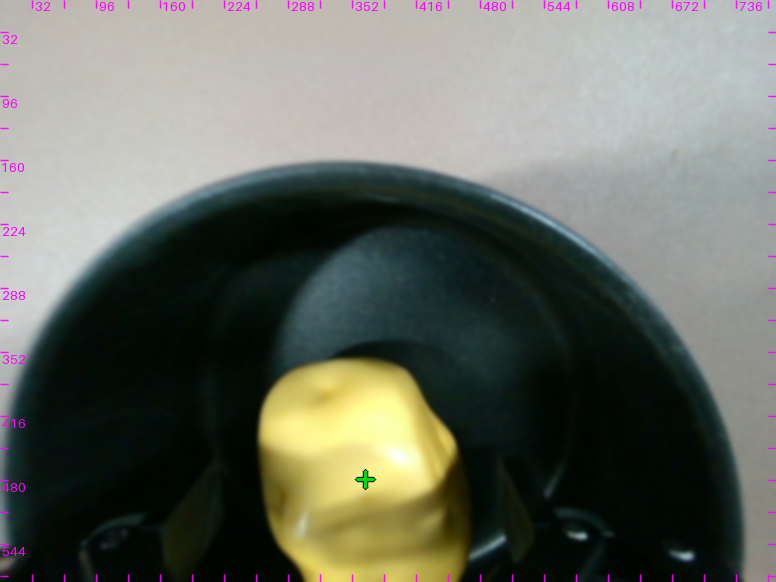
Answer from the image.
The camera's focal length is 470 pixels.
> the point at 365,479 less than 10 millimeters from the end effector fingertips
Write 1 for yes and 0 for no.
0
